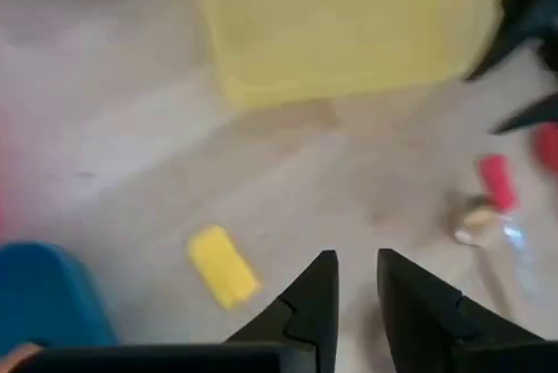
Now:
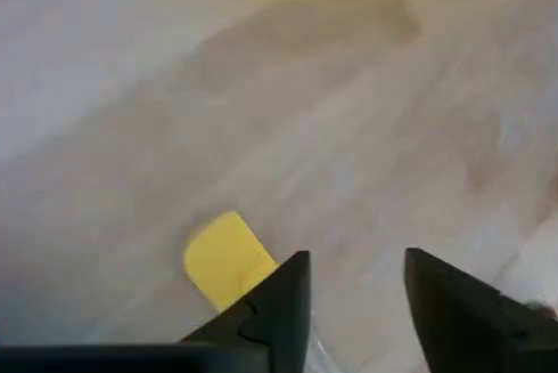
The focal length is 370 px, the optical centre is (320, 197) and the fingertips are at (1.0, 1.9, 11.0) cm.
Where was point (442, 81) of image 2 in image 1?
[354, 156]
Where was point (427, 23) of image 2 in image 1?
[346, 120]
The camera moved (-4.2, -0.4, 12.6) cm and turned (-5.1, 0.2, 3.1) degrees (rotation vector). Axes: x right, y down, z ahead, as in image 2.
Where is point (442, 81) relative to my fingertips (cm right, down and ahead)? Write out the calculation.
In image 1: (354, 156)
Lens distortion: small
With the camera's turn undone = (354, 156) rotated by (5.1, -0.2, -3.1) degrees = (350, 120)
Shift in x = 350 - 442 = -92 px
Pixels from centre = 350 - 320 = 30 px
Depth = (focal length * move right - pixels from centre * move ahead) / shift = (370 * (-4.2) - 30 * 12.6) / (-92) = (-1554 - 378) / (-92) = -1932 / (-92) = 21.0 cm
Right of the camera = (x - centre x) * depth / focal length = (442 - 320) * 21.0 / 370 = 6.9 cm
Down from the camera = (y - centre y) * depth / focal length = (81 - 197) * 21.0 / 370 = -6.6 cm
From the fingertips = (right, down, depth) - fingertips = (6.9, -6.6, 21.0) - (1.0, 1.9, 11.0) = (5.9, -8.5, 10.0) cm
Between the fingers? no
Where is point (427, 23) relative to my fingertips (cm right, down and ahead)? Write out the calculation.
In image 1: (346, 120)
Lens distortion: small
With the camera's turn undone = (346, 120) rotated by (5.1, -0.2, -3.1) degrees = (340, 84)
Shift in x = 340 - 427 = -87 px
Pixels from centre = 340 - 320 = 20 px
Depth = (focal length * move right - pixels from centre * move ahead) / shift = (370 * (-4.2) - 20 * 12.6) / (-87) = (-1554 - 252) / (-87) = -1806 / (-87) = 20.8 cm
Right of the camera = (x - centre x) * depth / focal length = (427 - 320) * 20.8 / 370 = 6.0 cm
Down from the camera = (y - centre y) * depth / focal length = (23 - 197) * 20.8 / 370 = -9.8 cm
From the fingertips = (right, down, depth) - fingertips = (6.0, -9.8, 20.8) - (1.0, 1.9, 11.0) = (5.0, -11.7, 9.8) cm
Between the fingers? no
